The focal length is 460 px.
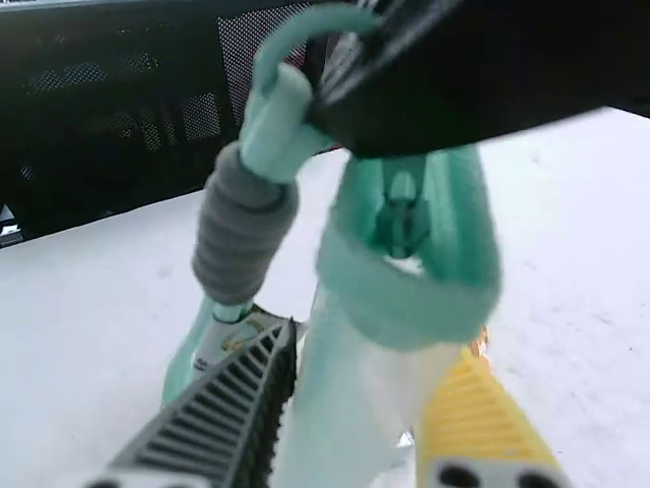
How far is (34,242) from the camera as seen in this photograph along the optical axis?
43.8 centimetres

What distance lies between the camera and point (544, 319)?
1.080ft

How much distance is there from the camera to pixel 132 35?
1.506ft

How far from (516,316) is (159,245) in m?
0.31

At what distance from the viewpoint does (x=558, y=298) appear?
346mm

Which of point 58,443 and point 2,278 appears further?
point 2,278

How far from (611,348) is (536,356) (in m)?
0.05

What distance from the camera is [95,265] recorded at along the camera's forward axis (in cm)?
40.5

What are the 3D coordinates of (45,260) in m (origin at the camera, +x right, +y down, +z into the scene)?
(-0.252, 0.014, 0.414)

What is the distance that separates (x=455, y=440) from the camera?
0.296ft

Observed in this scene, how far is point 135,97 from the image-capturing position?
1.736 feet

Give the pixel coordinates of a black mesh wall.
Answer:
[103,102]

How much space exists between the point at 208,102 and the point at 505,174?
36.8 centimetres

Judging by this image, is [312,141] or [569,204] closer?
[312,141]

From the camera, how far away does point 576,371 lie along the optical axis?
29.3 centimetres

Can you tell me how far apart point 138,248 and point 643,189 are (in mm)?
496

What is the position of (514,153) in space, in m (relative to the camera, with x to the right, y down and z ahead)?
(0.220, -0.107, 0.536)

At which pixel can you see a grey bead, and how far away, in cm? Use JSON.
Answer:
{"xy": [245, 225], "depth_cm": 9.6}

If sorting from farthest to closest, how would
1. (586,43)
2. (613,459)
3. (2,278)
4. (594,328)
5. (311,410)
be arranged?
(2,278)
(594,328)
(613,459)
(311,410)
(586,43)
